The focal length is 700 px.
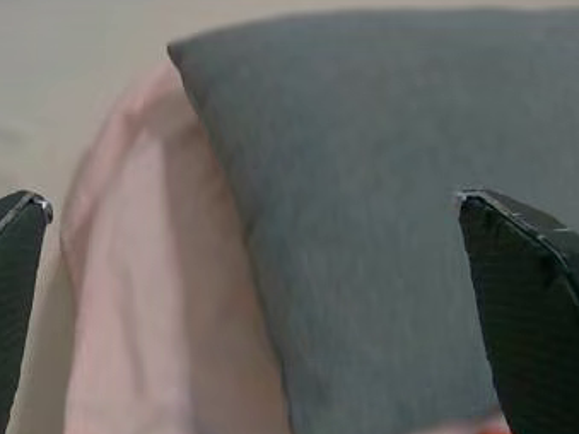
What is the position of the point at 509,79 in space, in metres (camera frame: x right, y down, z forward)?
(0.107, -0.068, 0.351)

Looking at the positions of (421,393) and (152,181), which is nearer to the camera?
(421,393)

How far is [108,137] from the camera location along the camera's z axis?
1.644 feet

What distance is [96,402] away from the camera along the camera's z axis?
1.066ft

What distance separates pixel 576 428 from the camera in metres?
0.084

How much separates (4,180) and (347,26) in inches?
13.05

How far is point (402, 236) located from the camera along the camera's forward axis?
0.926 ft

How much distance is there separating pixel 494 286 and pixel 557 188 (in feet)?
0.728

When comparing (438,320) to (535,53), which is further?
(535,53)

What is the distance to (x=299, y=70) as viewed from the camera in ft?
1.153

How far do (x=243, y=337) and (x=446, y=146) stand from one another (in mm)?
134

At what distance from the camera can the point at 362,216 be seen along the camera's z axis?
287 mm

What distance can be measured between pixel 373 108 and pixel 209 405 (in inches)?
6.19

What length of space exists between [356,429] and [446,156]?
12.2 cm

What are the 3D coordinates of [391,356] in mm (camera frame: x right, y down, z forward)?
(35, 48, 260)

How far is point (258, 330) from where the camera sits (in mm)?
351

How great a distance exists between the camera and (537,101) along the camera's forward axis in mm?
341

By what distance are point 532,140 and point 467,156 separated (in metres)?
0.035

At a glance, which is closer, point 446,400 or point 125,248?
point 446,400

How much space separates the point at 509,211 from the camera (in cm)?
10.2

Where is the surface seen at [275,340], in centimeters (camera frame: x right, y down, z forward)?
(-0.6, 4.7, 27.6)
